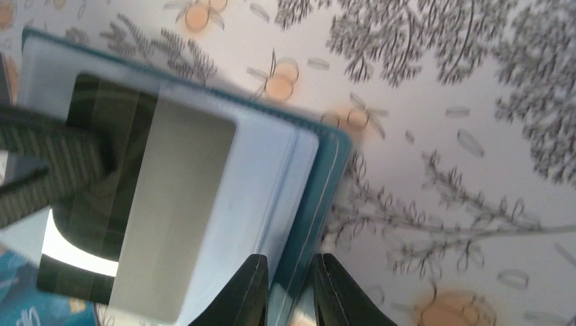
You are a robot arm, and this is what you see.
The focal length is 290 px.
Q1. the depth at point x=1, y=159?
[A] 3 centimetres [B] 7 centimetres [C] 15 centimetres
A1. C

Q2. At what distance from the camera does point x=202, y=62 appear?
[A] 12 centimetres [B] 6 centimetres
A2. A

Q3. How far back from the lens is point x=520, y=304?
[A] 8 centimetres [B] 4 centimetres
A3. A

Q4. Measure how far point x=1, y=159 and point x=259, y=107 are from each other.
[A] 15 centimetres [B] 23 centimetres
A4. A

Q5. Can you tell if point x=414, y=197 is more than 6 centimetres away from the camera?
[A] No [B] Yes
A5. B

